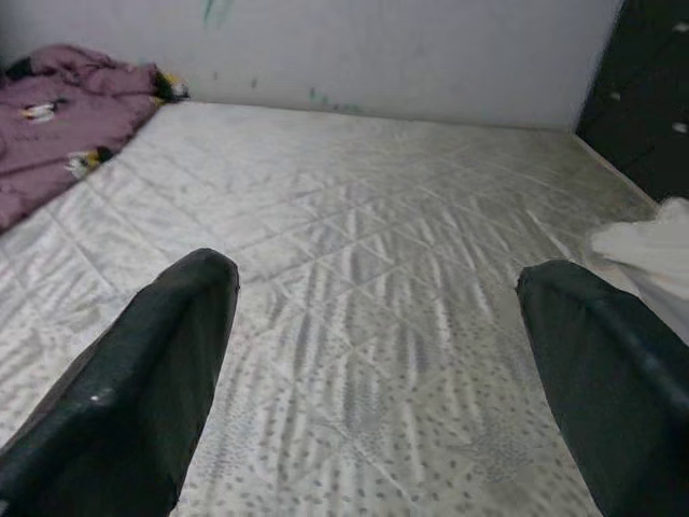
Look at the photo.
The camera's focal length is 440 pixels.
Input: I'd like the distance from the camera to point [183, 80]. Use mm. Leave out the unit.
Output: 1351
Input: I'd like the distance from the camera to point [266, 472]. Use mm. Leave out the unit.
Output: 438
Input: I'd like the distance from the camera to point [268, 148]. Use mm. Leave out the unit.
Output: 1107
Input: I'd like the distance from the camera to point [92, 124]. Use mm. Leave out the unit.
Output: 1061
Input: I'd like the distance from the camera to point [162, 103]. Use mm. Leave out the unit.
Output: 1292
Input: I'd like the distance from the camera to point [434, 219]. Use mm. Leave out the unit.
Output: 881
